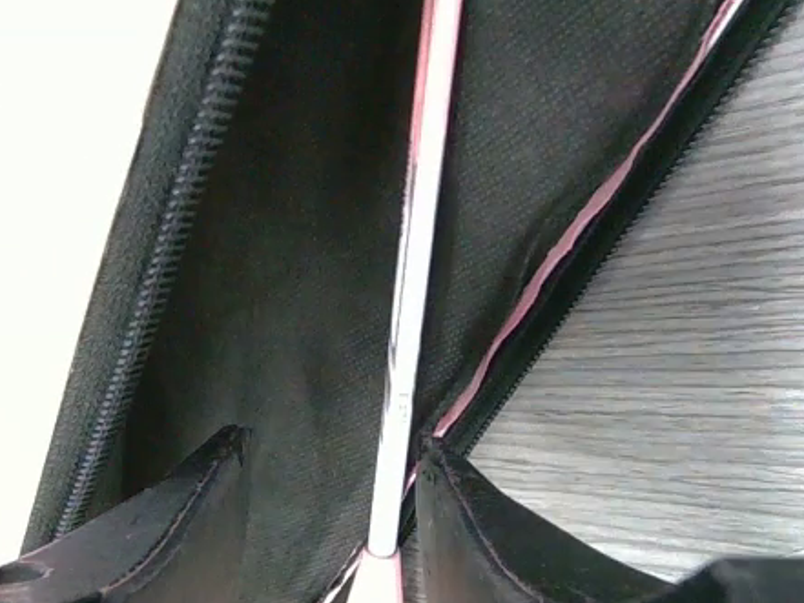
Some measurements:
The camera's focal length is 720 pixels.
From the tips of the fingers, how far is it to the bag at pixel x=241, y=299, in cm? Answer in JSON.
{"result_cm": 5.6}
